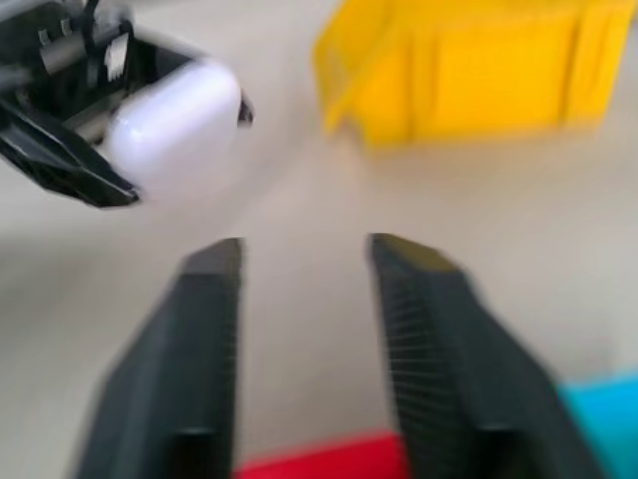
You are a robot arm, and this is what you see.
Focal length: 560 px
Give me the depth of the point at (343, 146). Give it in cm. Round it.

about 36 cm

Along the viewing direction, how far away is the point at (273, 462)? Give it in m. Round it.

about 0.15 m

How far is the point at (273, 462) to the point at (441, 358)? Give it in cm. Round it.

about 10 cm

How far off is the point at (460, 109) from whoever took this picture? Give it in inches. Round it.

about 13 in

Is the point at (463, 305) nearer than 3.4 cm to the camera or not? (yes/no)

no

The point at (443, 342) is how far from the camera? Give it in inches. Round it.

about 3 in

